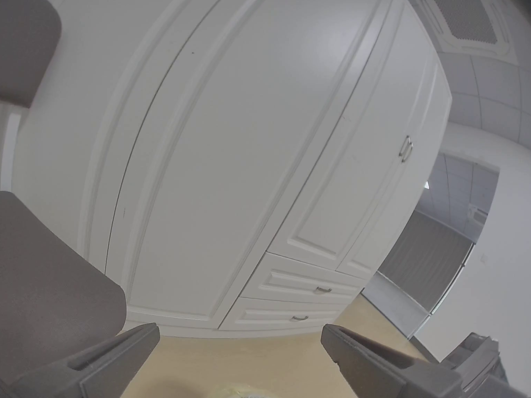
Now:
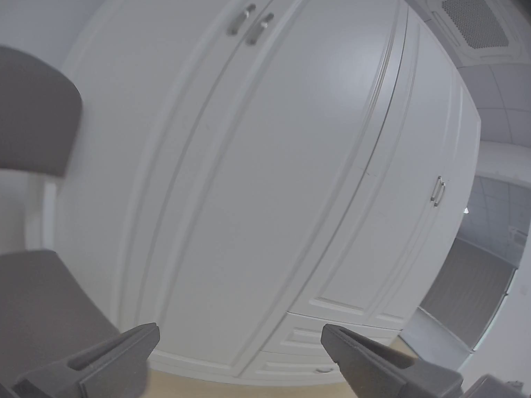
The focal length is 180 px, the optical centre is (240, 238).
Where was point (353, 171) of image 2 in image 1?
[329, 112]
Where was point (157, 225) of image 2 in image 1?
[129, 152]
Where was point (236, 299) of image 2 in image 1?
[214, 237]
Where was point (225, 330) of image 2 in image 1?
[203, 274]
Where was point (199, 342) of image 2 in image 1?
[176, 291]
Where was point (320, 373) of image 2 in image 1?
[297, 321]
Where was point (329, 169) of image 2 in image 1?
[308, 106]
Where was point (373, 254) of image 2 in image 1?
[345, 197]
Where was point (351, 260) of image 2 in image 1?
[325, 199]
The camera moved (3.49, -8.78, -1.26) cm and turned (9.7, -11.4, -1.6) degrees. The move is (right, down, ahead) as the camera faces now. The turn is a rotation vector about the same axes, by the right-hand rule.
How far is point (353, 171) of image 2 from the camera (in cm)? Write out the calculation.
Match in image 1: (329, 112)
Lens distortion: too large to triangulate
Estimated depth ≈ 37.9 cm
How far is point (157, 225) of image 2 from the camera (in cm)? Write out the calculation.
Match in image 1: (129, 152)
Lens distortion: too large to triangulate
Estimated depth ≈ 36.4 cm
